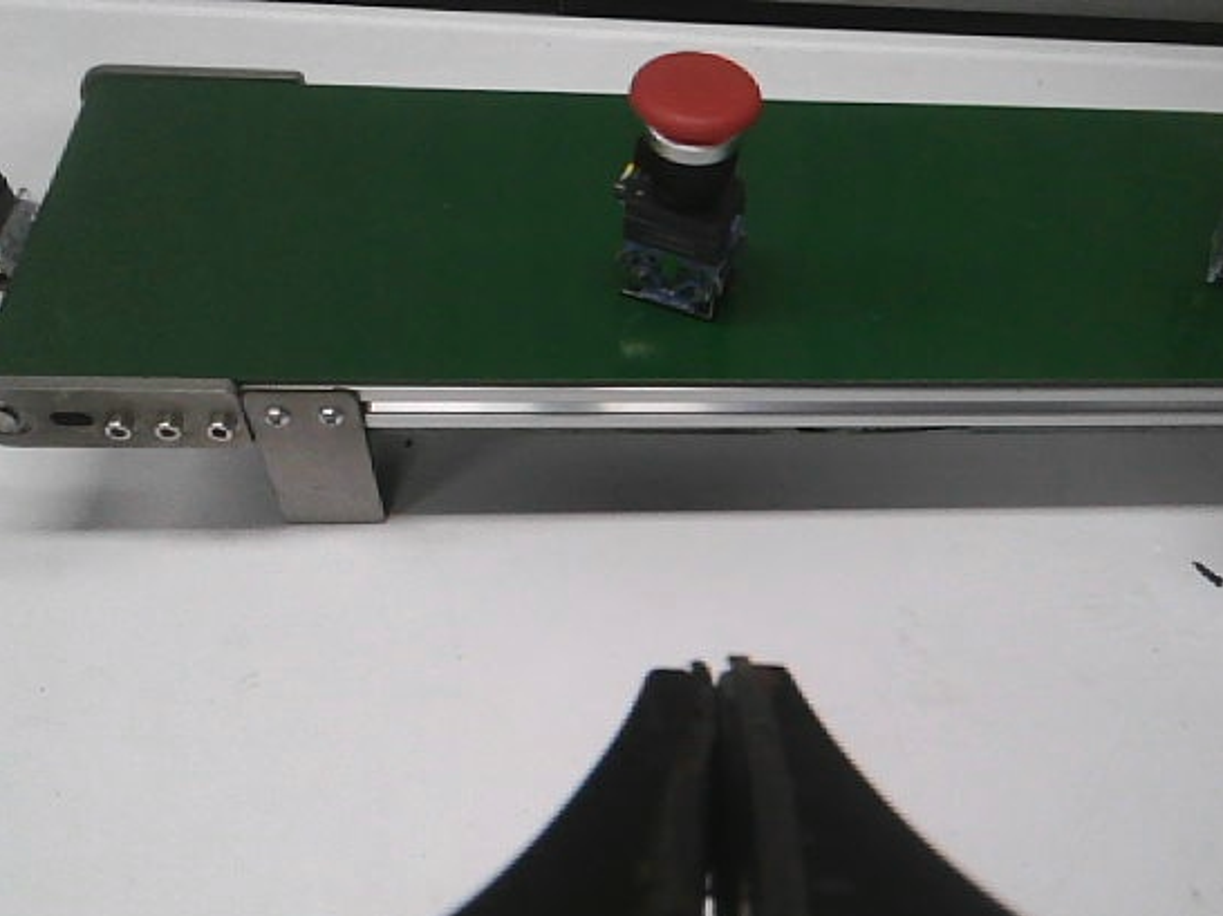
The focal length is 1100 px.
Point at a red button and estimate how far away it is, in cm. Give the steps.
Location: (695, 99)
Endpoints: (632, 98), (760, 98)
Size in the image = 760 − 632 = 128 px
Physical size ≈ 3.6 cm
Distance from the camera = focal length × physical size / size in the image = 1100 × 3.6 / 128 = 30.9 cm
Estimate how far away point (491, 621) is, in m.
0.367
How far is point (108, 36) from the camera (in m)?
0.532
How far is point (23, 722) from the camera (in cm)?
33.1
